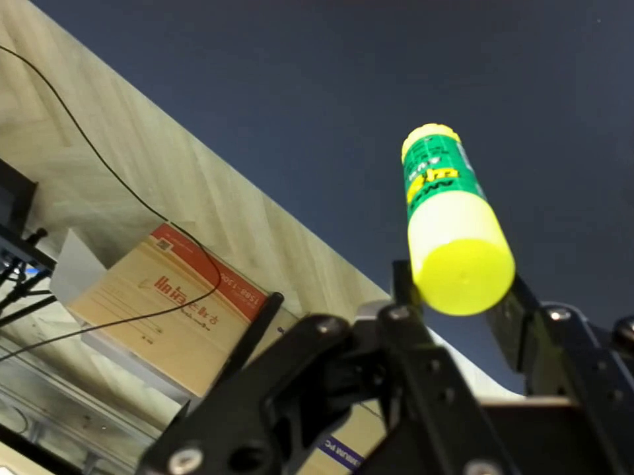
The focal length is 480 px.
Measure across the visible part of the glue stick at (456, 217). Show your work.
True span: about 2.9 cm
Endpoints: (407, 239), (488, 203)
Span in pixels = sqrt((488 - 407)^2 + (239 - 203)^2) = 89 px
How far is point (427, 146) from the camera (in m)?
0.204
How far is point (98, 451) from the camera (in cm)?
279.4
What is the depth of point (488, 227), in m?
0.145
